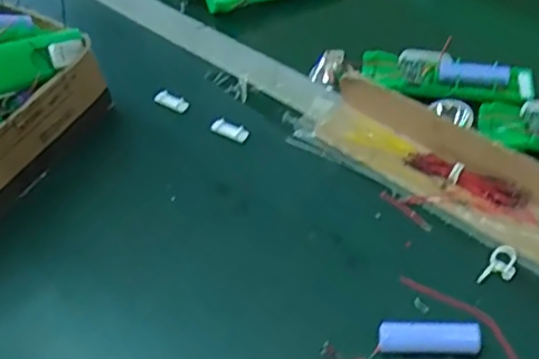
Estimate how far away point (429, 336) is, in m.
0.44
